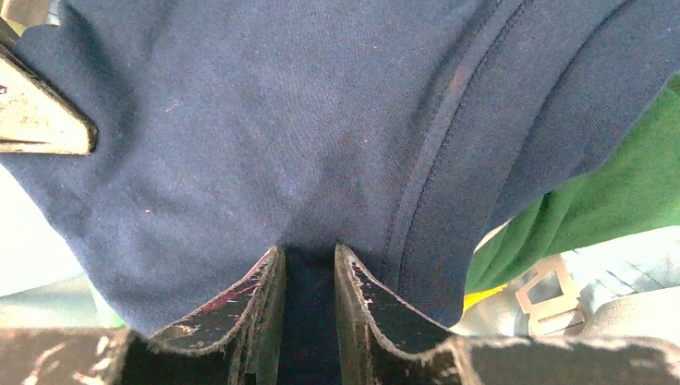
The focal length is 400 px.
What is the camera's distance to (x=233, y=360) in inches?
2.36

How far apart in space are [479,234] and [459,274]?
16 millimetres

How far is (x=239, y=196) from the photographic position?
0.486ft

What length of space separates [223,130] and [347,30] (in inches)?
2.38

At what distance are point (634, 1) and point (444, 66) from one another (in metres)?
0.064

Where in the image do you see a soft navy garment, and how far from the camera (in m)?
(299, 114), 0.147 m

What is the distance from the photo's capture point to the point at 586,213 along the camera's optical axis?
195 millimetres

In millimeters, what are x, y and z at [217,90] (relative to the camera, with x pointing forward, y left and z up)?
(159, 49, 41)

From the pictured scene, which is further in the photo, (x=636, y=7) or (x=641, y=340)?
(x=636, y=7)

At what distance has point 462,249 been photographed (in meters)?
0.138

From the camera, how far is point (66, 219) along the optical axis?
164 millimetres

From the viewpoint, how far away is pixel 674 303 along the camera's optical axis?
0.567ft

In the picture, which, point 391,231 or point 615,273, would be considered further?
point 615,273

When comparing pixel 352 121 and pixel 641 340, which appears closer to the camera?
pixel 641 340

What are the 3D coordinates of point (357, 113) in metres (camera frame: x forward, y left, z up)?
(0.139, -0.006, 0.027)

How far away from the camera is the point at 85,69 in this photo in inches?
6.40

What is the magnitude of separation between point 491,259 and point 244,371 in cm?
14.1

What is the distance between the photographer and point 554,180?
0.146 meters
